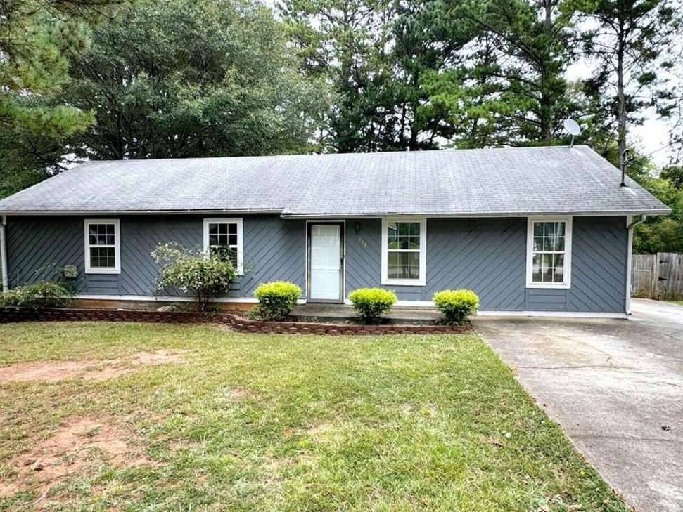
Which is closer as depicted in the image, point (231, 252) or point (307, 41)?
point (231, 252)

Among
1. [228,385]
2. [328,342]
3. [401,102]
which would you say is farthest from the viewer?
[401,102]

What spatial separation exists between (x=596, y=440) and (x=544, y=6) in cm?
1832

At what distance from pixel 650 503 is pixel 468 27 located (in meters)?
18.4

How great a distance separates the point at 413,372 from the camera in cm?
442

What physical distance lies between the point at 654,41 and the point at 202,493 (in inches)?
770

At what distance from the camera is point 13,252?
960 cm

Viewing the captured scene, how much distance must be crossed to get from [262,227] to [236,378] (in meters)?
5.03

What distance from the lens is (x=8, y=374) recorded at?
459 centimetres

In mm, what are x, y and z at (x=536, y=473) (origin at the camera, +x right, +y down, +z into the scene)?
(1233, 1376, 2412)

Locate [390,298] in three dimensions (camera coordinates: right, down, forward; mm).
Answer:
(878, 768, 6944)

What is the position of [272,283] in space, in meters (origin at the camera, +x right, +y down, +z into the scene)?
(-1.39, 0.56, 7.75)

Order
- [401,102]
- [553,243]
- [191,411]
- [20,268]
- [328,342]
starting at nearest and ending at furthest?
[191,411]
[328,342]
[553,243]
[20,268]
[401,102]

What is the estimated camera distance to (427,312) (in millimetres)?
7873

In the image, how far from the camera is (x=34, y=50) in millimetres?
4964

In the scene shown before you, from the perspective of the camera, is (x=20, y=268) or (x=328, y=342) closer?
(x=328, y=342)

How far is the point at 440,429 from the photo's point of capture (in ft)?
9.85

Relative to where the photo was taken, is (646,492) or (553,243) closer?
(646,492)

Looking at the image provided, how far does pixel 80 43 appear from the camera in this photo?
17.3 feet

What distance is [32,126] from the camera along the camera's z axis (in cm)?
576

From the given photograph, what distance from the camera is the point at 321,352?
5.41 m

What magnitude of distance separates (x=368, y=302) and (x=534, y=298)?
3667 mm

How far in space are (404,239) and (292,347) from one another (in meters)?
3.83
